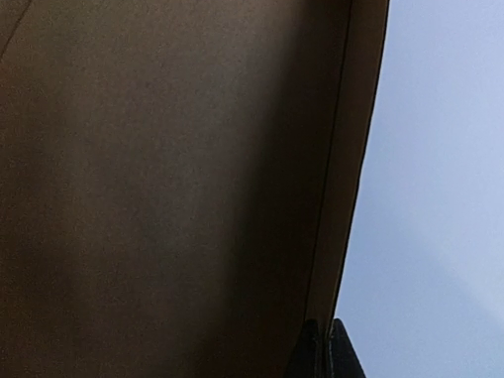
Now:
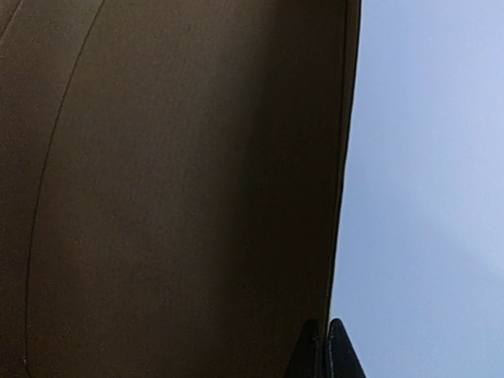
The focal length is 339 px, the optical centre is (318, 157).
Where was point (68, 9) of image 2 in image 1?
out of view
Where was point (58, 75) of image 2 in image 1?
out of view
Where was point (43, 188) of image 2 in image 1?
out of view
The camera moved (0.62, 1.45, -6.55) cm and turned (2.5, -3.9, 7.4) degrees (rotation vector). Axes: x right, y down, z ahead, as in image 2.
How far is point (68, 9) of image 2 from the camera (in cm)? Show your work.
Match in image 1: out of view, so can't triangulate
Estimated depth ≈ 16.4 cm
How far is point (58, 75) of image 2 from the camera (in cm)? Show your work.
Match in image 1: out of view, so can't triangulate
Estimated depth ≈ 16.9 cm
